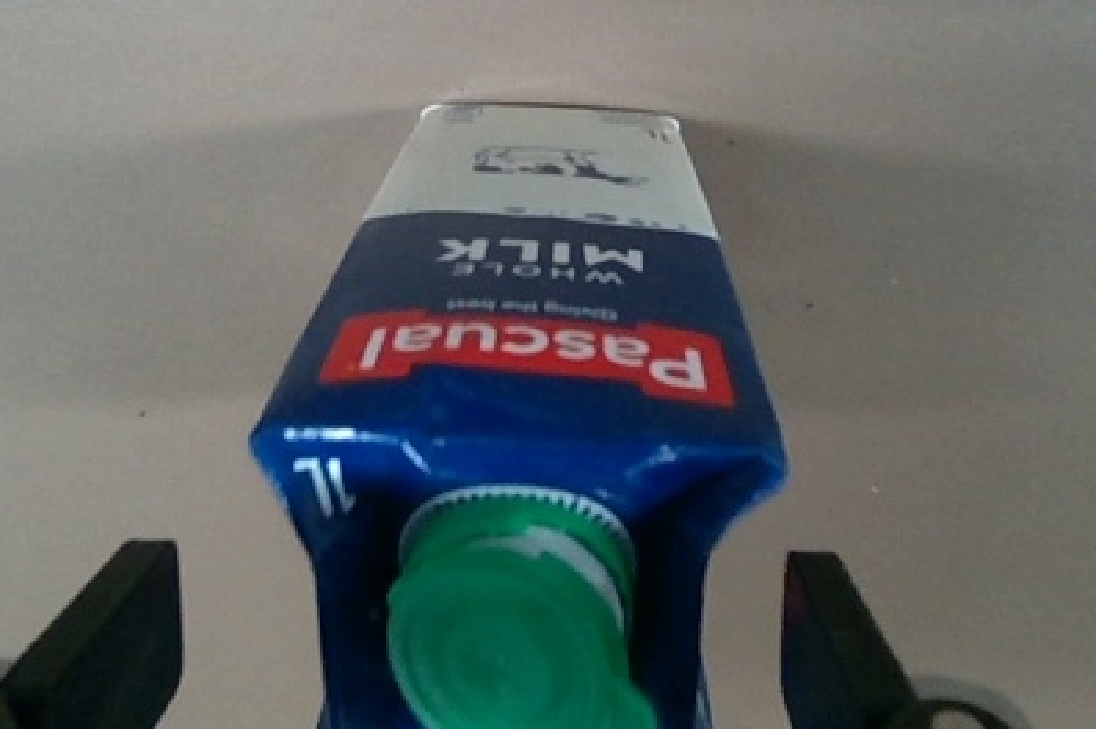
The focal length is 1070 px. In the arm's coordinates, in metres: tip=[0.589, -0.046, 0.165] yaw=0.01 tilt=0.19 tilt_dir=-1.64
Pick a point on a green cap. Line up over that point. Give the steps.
Green cap: pixel (514, 595)
Where the gripper would land: (482, 612)
Gap right in the picture ≈ 0.007 m
Gap up in the picture ≈ 0.031 m
Picture right, in the arm's axes = (cos(yaw), sin(yaw)) = (cos(0.01), sin(0.01)) = (1.000, 0.010)
Picture up, in the arm's axes = (-sin(yaw), cos(yaw)) = (-0.010, 1.000)
Move = gap right × picture right + gap up × picture up = 0.007 × (1.000, 0.010) + 0.031 × (-0.010, 1.000) = (0.007, 0.031) m
Target = tip + move = (0.589, -0.046) + (0.007, 0.031) = (0.596, -0.015) m
Length of the move = √(0.007² + 0.031²) = 0.032 m
Lined up to begin with (within 0.02 m)? 0.032 ≥ 0.02, so no
